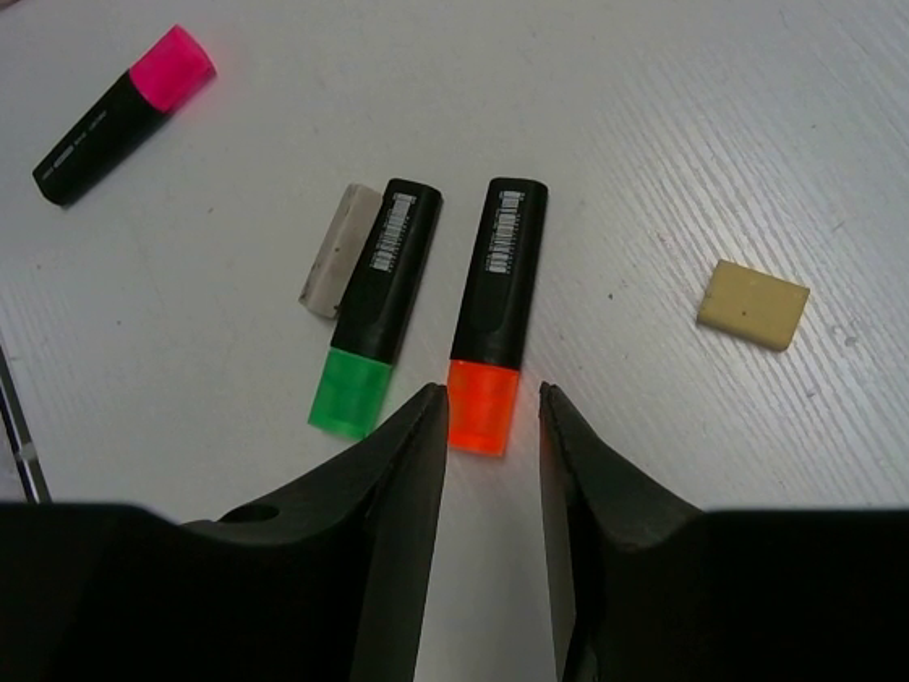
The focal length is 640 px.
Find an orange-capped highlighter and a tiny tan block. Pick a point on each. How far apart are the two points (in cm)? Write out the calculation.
Orange-capped highlighter: at (488, 349), depth ≈ 23.4 cm
Tiny tan block: at (751, 305), depth ≈ 21.8 cm
Difference across the image ≈ 9.2 cm
Depth difference = 23.4 − 21.8 = 1.6 cm
Distance = √(difference across the image² + depth difference²) = √(9.2² + 1.6²) = 9.3 cm
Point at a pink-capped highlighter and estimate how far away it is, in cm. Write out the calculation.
Position in the image: (170, 73)
Opposite edges: (42, 192), (200, 45)
Apparent size = √((200 − 42)² + (192 − 45)²) = 216 px
Actual size ≈ 10.6 cm
Distance = focal length × actual size / apparent size = 640 × 10.6 / 216 = 31.4 cm
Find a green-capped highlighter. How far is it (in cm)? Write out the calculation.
Position in the image: (379, 295)
Opposite edges: (338, 435), (412, 183)
Apparent size = √((412 − 338)² + (435 − 183)²) = 263 px
Actual size ≈ 10.4 cm
Distance = focal length × actual size / apparent size = 640 × 10.4 / 263 = 25.3 cm
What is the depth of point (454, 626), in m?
0.241
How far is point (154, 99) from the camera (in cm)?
29.3
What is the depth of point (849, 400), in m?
0.216
